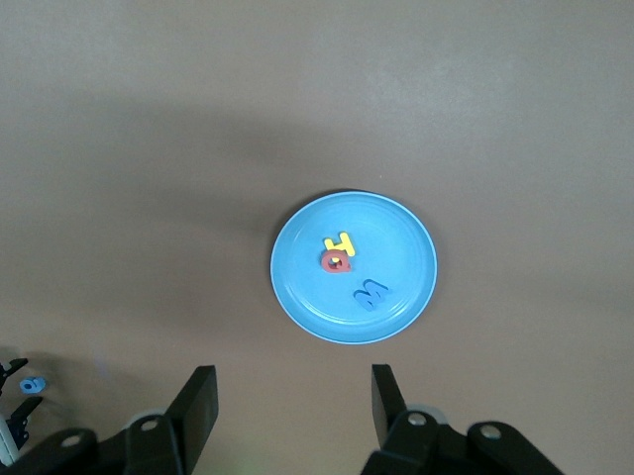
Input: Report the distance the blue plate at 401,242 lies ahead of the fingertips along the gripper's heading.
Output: 30.3 cm
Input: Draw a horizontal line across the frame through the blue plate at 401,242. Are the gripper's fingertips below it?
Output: yep
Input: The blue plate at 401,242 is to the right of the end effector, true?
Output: yep
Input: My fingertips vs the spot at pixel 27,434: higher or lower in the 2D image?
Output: higher
